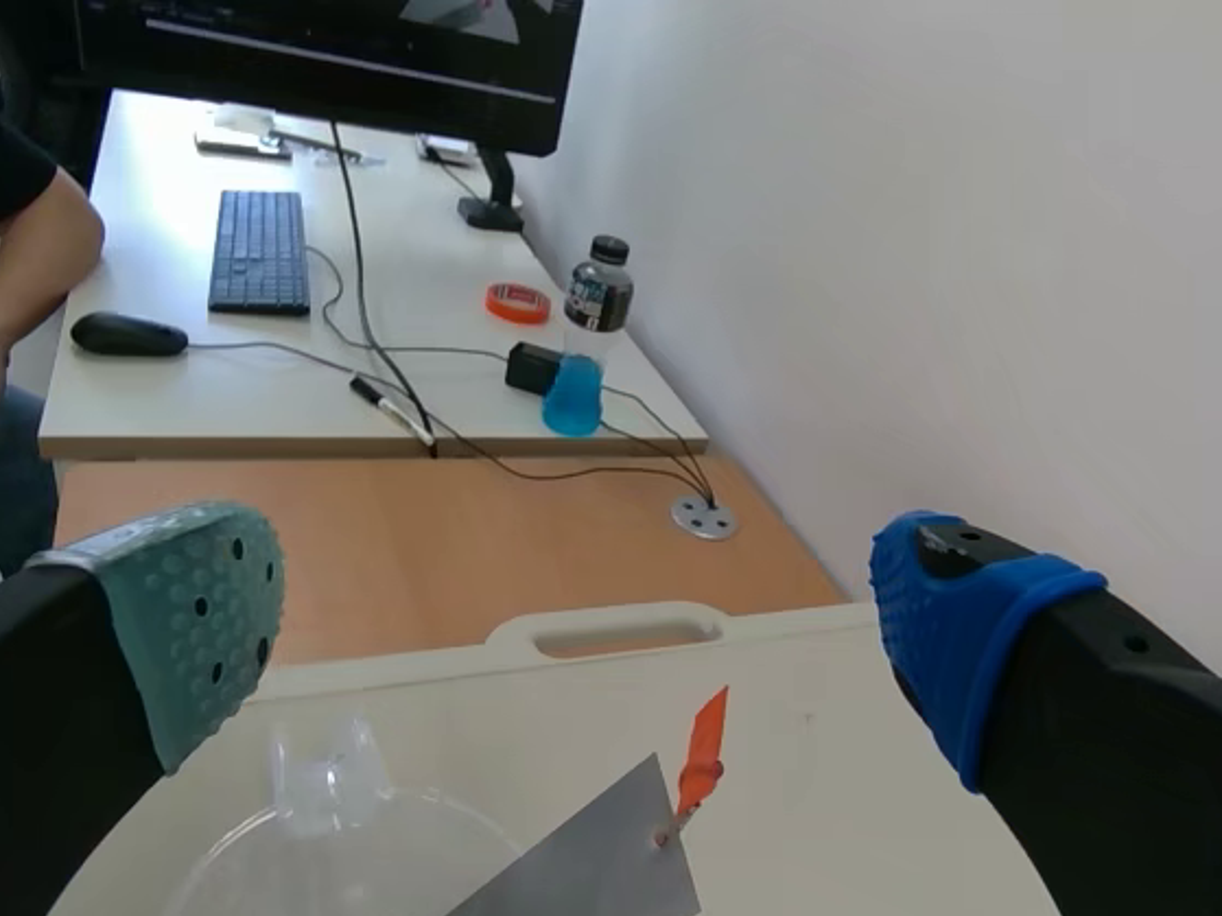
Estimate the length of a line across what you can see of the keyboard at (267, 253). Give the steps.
Actual span ≈ 10.9 cm
Opposite edges: (215, 253), (304, 253)
Span in the image = 304 - 215 = 89 px
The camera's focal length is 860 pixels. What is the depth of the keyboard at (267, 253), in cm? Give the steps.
Depth = focal length · actual span / span in the image = 860 · 10.9 / 89 = 105.3 cm
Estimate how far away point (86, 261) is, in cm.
97.0
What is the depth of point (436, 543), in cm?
77.5
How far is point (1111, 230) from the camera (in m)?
0.615
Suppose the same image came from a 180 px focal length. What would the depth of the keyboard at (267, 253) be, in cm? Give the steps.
Depth = focal length · actual span / span in the image = 180 · 10.9 / 89 = 22.0 cm
